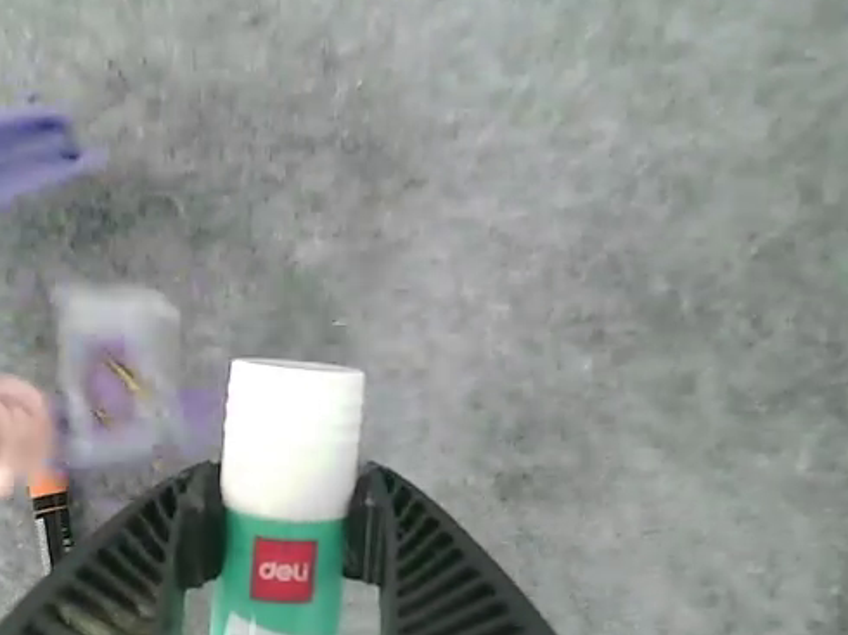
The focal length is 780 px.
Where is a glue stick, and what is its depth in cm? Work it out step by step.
Pixel: (288, 440)
Endpoints: (223, 567), (339, 577)
Apparent size = sqrt((339 - 223)**2 + (577 - 567)**2) = 116 px
Physical size ~ 1.8 cm
Distance from the camera = focal length * physical size / apparent size = 780 * 1.8 / 116 = 12.1 cm
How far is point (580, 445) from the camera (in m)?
0.228
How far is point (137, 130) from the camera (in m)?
0.271
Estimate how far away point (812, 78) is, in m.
0.231
